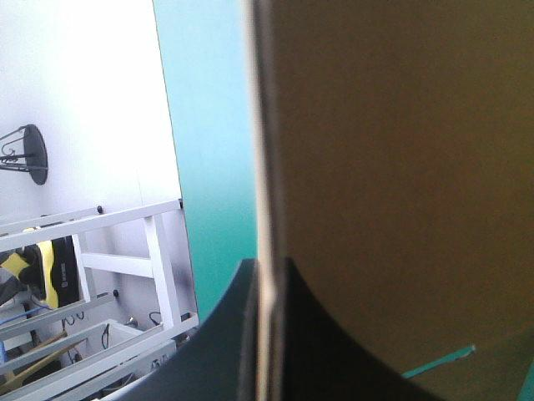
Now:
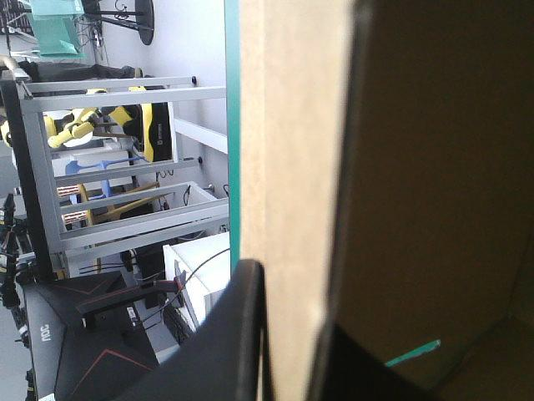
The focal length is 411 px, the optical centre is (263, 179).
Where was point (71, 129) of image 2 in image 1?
out of view
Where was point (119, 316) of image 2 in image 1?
out of view
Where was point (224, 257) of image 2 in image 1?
hidden
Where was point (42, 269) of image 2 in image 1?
out of view
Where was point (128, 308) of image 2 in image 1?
out of view
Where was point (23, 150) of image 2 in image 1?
out of view
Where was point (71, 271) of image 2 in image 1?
out of view
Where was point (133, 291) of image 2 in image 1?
out of view
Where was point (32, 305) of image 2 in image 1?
out of view
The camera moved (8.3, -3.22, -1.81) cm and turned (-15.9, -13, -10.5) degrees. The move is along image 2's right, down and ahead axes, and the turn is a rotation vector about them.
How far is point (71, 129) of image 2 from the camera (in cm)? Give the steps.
Same point in image 1: out of view, so can't triangulate
Depth by eye ~ 315.0 cm
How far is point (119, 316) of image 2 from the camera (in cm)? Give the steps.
Same point in image 1: out of view, so can't triangulate
Depth by eye ~ 135.4 cm
